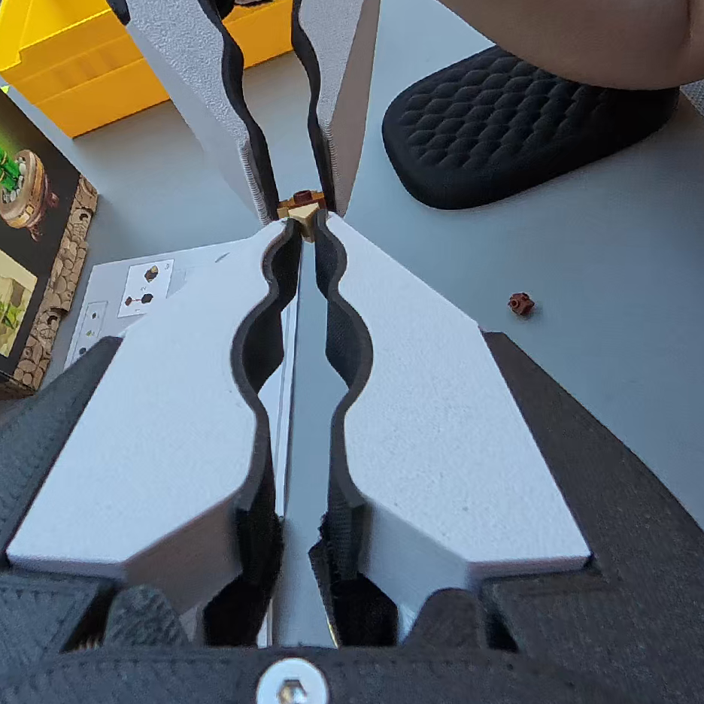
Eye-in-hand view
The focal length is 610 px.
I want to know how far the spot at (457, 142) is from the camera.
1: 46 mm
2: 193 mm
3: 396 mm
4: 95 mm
3
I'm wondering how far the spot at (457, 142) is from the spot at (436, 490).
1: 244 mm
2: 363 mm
2
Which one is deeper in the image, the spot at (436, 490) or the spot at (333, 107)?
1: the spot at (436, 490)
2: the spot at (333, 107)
2
